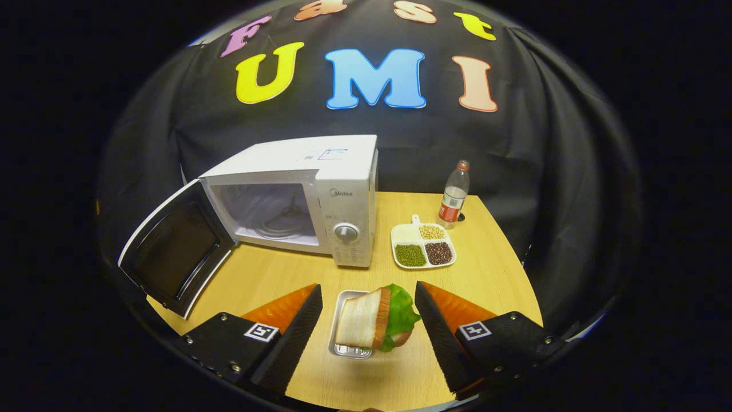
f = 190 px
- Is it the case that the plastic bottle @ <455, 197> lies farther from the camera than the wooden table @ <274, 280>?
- yes
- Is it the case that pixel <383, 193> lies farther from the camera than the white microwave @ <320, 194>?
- yes
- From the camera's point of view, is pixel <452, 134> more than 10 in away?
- yes
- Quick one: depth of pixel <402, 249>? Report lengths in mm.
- 425 mm
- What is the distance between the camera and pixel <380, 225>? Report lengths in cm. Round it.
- 53 cm
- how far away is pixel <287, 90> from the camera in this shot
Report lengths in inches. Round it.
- 18 in
